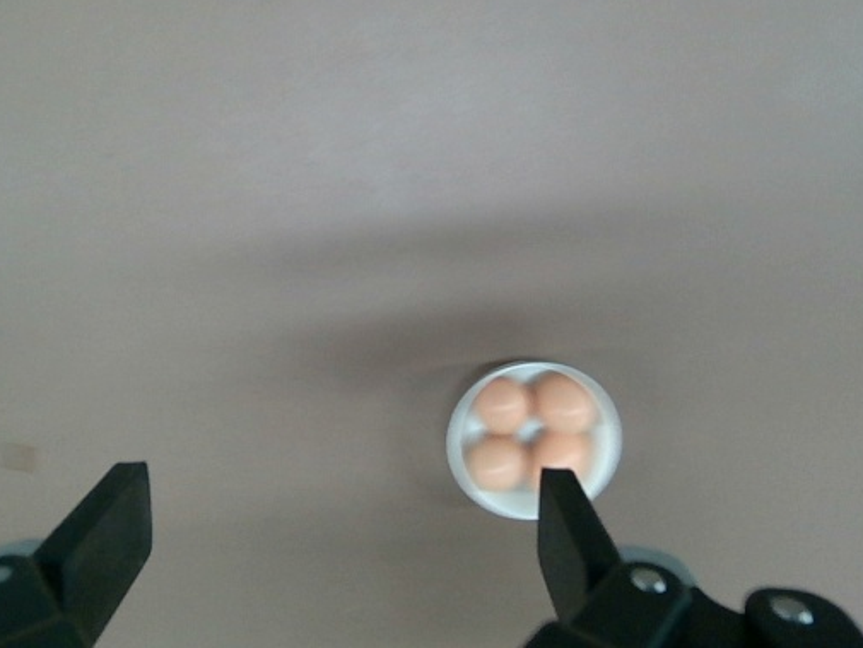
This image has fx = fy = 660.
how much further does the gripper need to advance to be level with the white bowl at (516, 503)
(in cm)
30.8 centimeters
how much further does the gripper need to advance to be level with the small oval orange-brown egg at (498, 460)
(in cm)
30.3 centimeters
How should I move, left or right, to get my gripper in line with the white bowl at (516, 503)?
Right
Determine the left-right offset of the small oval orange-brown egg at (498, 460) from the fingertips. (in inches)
Right by 3.5 inches
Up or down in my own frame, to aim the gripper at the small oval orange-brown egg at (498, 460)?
Down
